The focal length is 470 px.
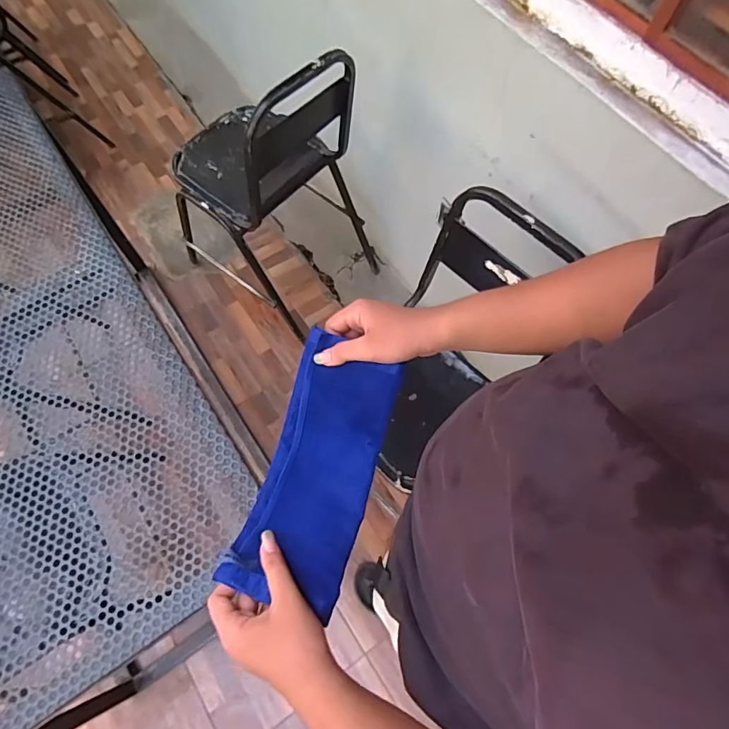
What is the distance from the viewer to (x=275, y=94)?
0.890m

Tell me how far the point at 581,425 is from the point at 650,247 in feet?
0.726

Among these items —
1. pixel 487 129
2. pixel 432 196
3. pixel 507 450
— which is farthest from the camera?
pixel 432 196

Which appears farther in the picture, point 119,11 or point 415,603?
point 119,11

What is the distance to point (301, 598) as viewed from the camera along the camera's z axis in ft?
1.423

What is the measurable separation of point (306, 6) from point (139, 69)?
49.35 inches

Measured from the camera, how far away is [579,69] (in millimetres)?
719

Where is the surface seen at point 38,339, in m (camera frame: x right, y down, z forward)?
(-0.539, -0.041, 0.780)

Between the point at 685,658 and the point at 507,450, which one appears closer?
the point at 685,658

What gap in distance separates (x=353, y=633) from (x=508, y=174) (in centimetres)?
116.2

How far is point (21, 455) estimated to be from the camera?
707 mm

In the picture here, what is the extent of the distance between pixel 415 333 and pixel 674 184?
0.494 metres

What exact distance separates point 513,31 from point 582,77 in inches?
5.44

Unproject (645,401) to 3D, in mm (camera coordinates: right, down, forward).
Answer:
(128, 17, 215)

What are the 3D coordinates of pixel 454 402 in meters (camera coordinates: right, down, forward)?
(0.193, 0.082, 1.010)

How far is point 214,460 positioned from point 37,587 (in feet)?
0.901

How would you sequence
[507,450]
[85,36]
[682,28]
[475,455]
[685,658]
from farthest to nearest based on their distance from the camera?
[85,36] → [682,28] → [475,455] → [507,450] → [685,658]

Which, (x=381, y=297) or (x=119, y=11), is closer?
(x=381, y=297)

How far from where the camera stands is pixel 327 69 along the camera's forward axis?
915 millimetres

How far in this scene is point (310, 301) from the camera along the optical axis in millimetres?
1580

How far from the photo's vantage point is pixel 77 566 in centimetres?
64.2

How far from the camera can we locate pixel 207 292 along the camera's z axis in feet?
5.295

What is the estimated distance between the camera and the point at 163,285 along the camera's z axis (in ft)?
5.319
